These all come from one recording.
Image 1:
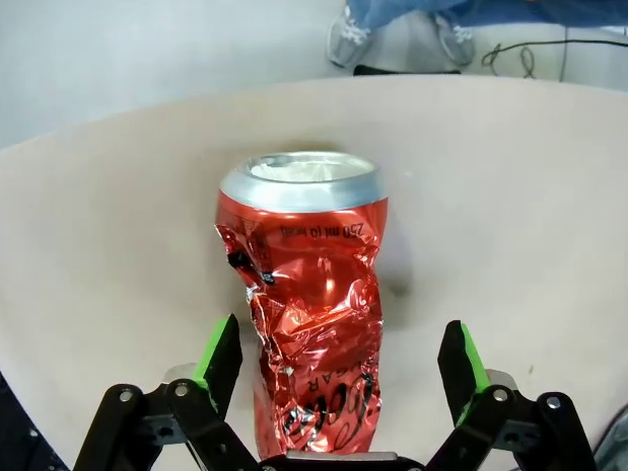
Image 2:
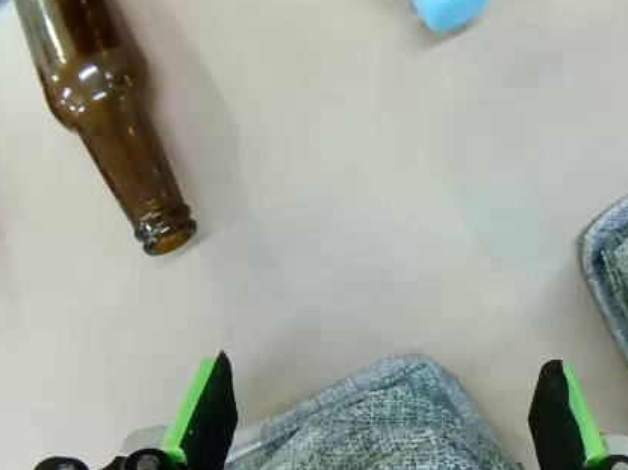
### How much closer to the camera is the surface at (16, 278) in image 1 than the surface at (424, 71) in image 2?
108 millimeters

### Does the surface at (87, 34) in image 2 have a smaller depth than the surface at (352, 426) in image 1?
no

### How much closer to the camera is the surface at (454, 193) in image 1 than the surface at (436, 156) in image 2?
89 millimeters

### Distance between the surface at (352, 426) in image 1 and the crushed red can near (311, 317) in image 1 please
about 52 millimeters

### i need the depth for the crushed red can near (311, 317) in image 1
about 112 millimeters

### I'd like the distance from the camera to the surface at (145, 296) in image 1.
about 151 millimeters

